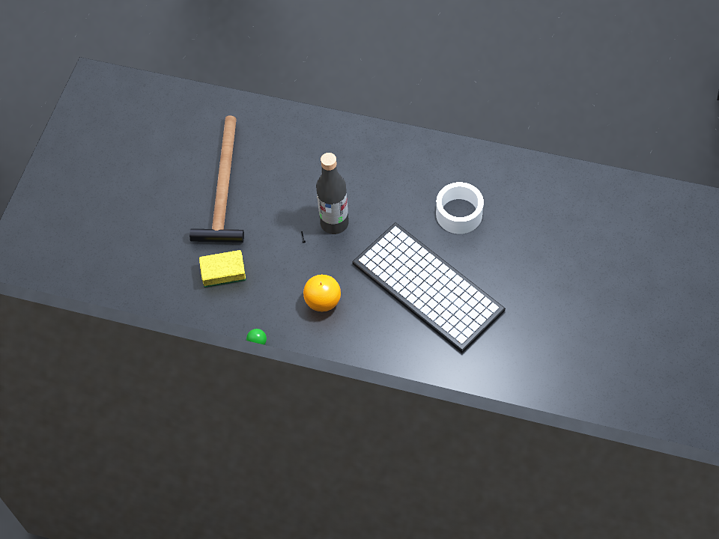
distance camera the ball seen at (257, 336)
Answer in metres.
2.55
Find the distance between the bottle seen at (332, 197) and the camera. Answer in metres.
2.59
Please tell me the depth of the spot at pixel (387, 278) as seen from the camera. Answer in metres.
2.64
Is it the spot at pixel (404, 436) or the sponge seen at (222, 269) that's closer to the camera?
spot at pixel (404, 436)
